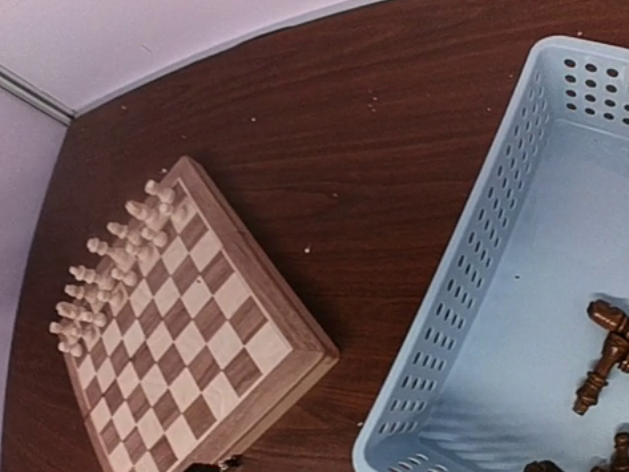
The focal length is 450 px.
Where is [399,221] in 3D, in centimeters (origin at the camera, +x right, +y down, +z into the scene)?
(6.7, -1.2, 35.1)

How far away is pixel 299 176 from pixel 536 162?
0.695 ft

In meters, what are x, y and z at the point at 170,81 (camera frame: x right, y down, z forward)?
(-0.212, -0.223, 0.611)

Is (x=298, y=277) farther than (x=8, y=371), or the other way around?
(x=8, y=371)

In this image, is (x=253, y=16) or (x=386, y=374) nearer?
(x=386, y=374)

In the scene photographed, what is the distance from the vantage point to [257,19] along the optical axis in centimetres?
54.8

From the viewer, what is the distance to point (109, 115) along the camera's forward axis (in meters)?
0.683

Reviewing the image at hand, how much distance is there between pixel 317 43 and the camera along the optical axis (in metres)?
0.477

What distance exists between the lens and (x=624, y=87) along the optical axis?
23.1 cm

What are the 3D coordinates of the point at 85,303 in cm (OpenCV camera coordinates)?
(-27.9, 7.9, 49.7)

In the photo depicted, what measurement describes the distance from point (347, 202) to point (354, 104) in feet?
0.340

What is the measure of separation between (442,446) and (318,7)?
0.496 metres

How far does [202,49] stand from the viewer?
1.995 feet

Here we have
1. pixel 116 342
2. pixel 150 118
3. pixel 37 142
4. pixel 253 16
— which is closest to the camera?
pixel 116 342

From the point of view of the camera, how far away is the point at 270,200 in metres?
0.428

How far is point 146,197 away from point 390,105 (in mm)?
288

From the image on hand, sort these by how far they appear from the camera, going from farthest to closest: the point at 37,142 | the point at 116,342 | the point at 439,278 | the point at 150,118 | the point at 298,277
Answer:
the point at 37,142
the point at 150,118
the point at 116,342
the point at 298,277
the point at 439,278

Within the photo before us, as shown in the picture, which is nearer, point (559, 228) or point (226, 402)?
point (559, 228)

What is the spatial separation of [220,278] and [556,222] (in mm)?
278

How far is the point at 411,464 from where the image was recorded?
0.239m

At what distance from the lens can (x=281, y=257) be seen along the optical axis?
0.398 metres

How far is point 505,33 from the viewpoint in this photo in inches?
14.13

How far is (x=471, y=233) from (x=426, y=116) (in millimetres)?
166
